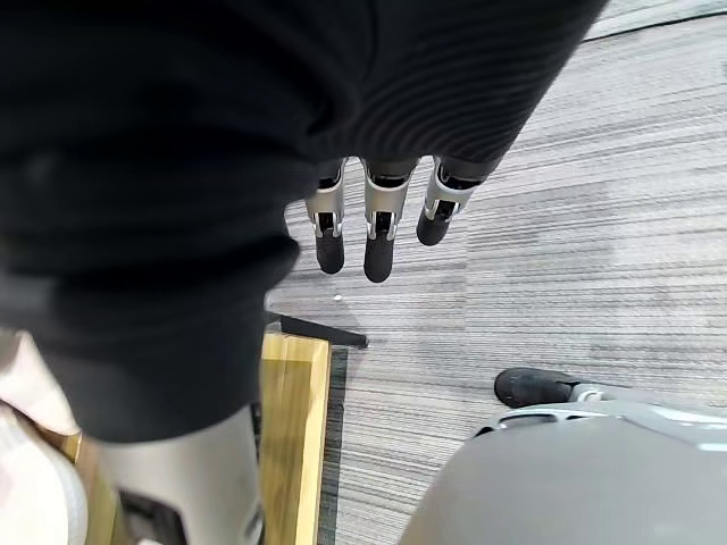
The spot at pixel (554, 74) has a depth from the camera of 65 mm.
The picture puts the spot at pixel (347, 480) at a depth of 620 mm.
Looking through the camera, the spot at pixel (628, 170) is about 510 mm away.
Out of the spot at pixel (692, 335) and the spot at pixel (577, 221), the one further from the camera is the spot at pixel (577, 221).
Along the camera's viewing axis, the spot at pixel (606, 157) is 529 mm out.
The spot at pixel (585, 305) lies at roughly 503 mm from the camera.
